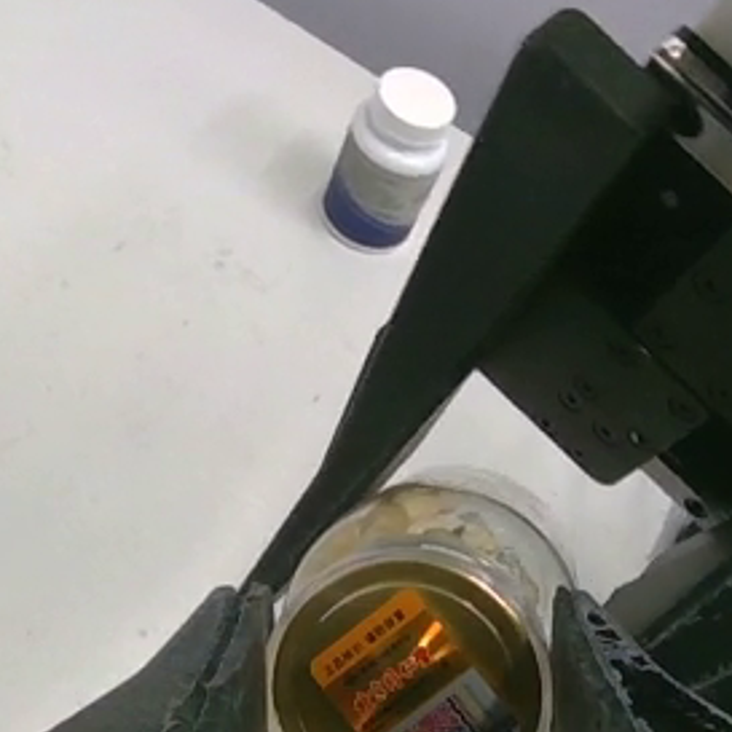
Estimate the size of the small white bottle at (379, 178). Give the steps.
Physical size ≈ 9.2 cm
Edge pixels: (348, 241), (431, 76)
Size in pixels = √((431 − 348)² + (241 − 76)²) = 185 px
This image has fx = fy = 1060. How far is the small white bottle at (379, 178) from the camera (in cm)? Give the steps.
Depth = focal length × physical size / size in pixels = 1060 × 9.2 / 185 = 52.7 cm
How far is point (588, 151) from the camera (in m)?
0.144
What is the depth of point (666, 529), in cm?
53.9
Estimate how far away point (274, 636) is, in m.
0.133
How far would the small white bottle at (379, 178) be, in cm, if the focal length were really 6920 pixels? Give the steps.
Depth = focal length × physical size / size in pixels = 6920 × 9.2 / 185 = 344.1 cm
